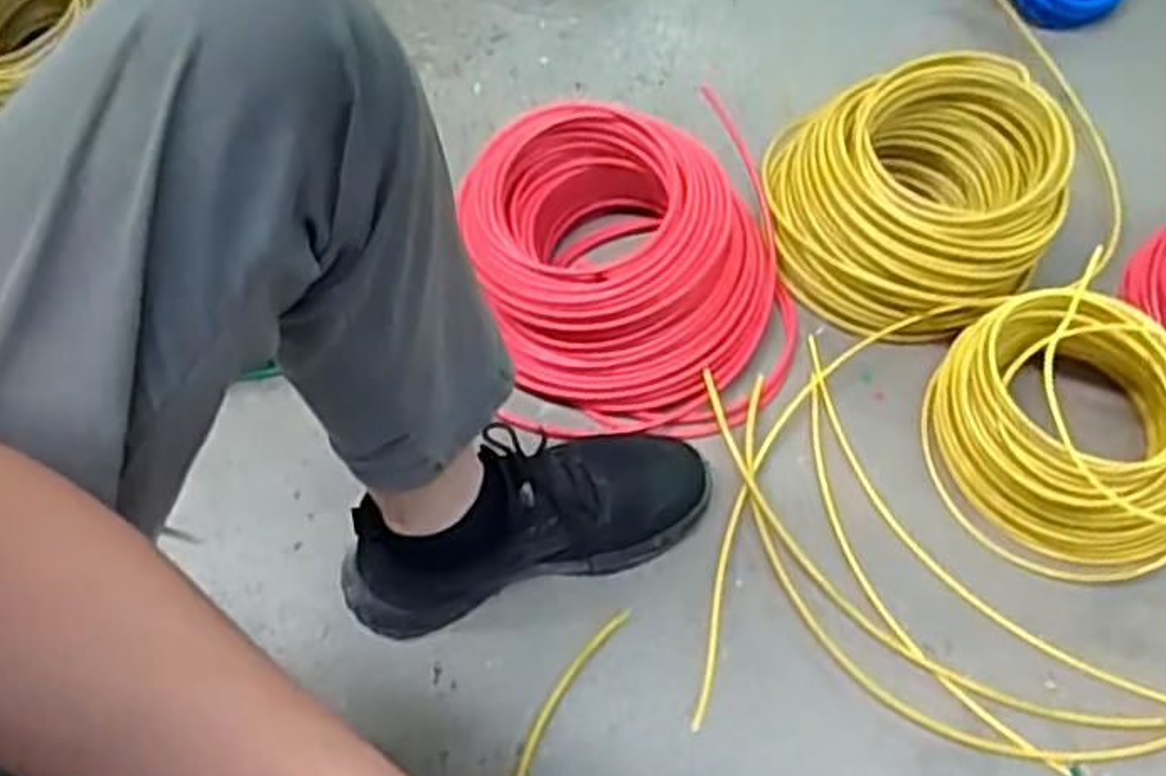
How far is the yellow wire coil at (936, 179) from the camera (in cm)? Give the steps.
Edge pixels: (761, 177), (1073, 177)
True span ≈ 27.3 cm
Span in the image = 1073 − 761 = 312 px
Focal length ≈ 1020 px
Depth = focal length × true span / span in the image = 1020 × 27.3 / 312 = 89.2 cm
